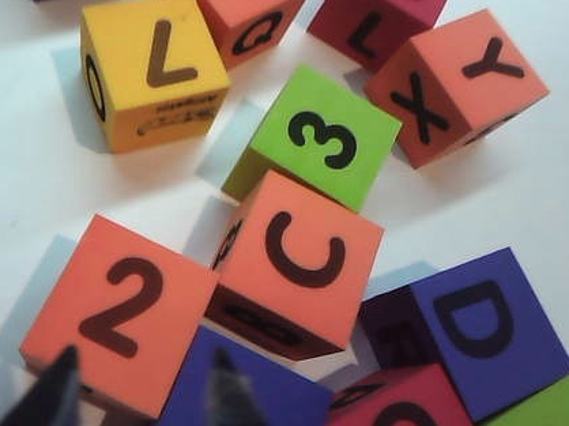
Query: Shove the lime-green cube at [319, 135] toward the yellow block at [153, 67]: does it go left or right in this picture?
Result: left
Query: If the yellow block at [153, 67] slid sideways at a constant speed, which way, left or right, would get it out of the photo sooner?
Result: left
